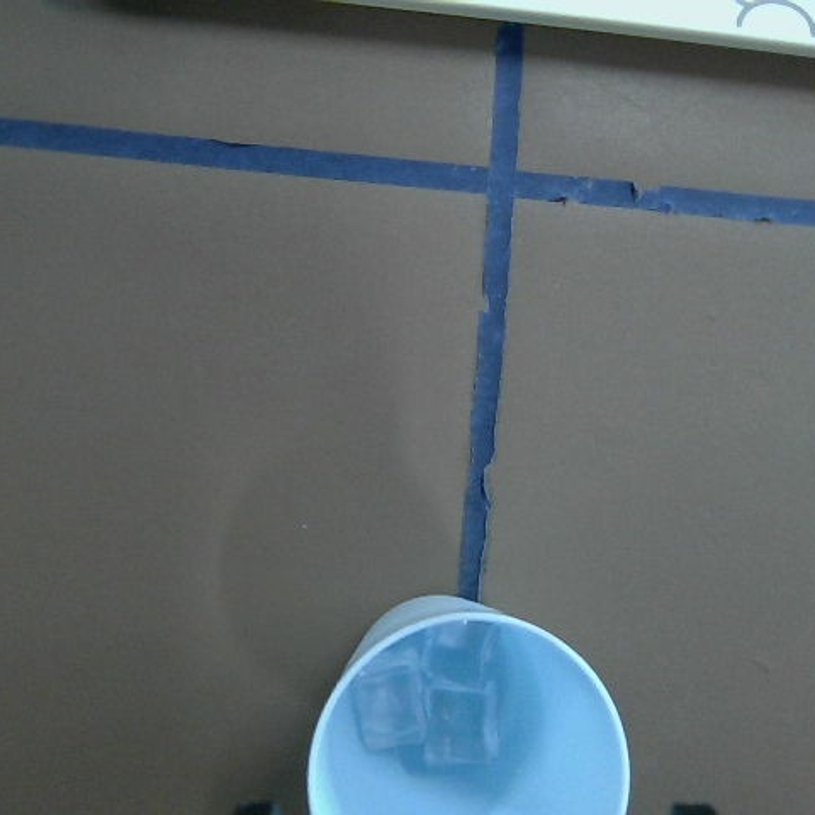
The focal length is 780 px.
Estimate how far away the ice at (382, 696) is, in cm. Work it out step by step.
Real size ≈ 2.2 cm
Endpoints: (355, 700), (423, 692)
Apparent size = sqrt((423 - 355)^2 + (700 - 692)^2) = 68 px
Distance from the camera = focal length * real size / apparent size = 780 * 2.2 / 68 = 25.2 cm
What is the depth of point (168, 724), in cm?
26.2
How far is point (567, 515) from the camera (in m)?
0.28
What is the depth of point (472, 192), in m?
0.28
